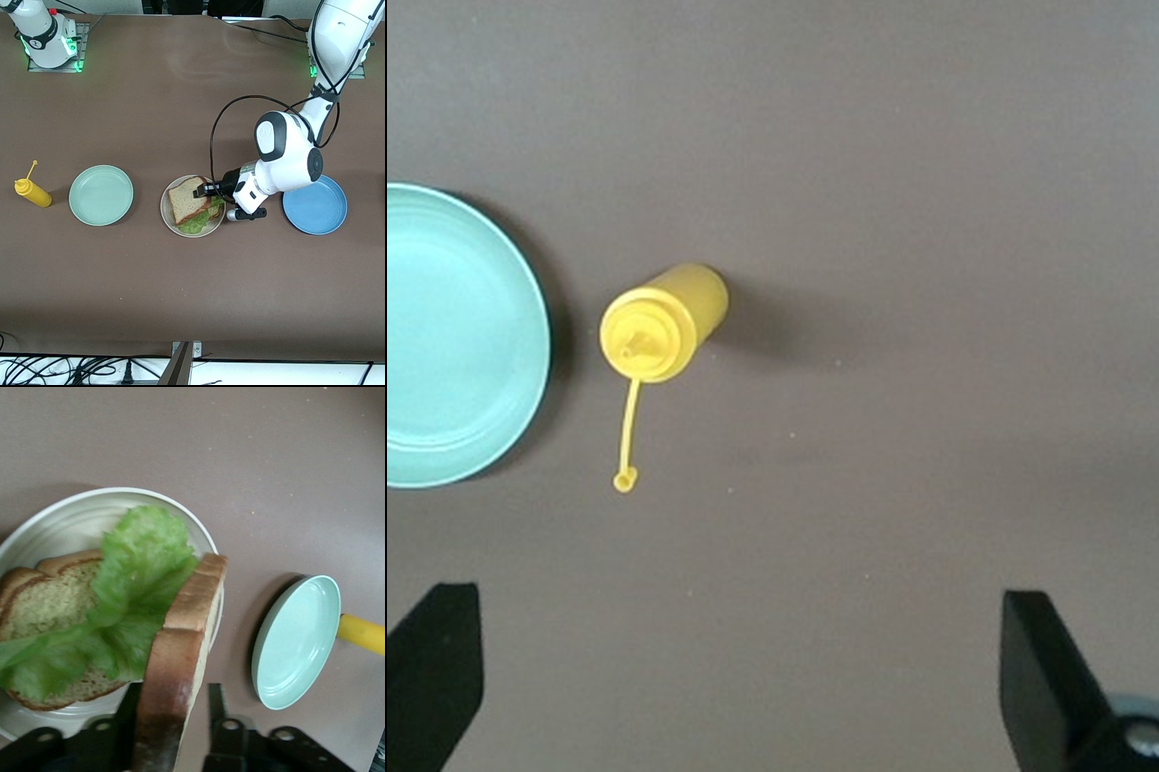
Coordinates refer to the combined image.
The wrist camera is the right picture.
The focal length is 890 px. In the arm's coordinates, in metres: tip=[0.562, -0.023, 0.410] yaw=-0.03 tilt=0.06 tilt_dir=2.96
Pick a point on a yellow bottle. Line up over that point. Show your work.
Yellow bottle: at (670, 319)
Spot straight below the gripper: (822, 310)
Offset right in the picture ≈ -0.069 m
Offset up in the picture ≈ 0.016 m
Picture right, in the arm's axes = (cos(yaw), sin(yaw)) = (cos(-0.03), sin(-0.03)) = (1.000, -0.030)
Picture up, in the arm's axes = (-sin(yaw), cos(yaw)) = (0.030, 1.000)
Move = offset right × picture right + offset up × picture up = -0.069 × (1.000, -0.030) + 0.016 × (0.030, 1.000) = (-0.069, 0.018) m
Goal = tip + move = (0.562, -0.023) + (-0.069, 0.018) = (0.493, -0.005) m
Distance to move = √((-0.069)² + 0.018²) = 0.071 m
Lined up before the move (within 0.02 m)? 0.071 ≥ 0.02, so no
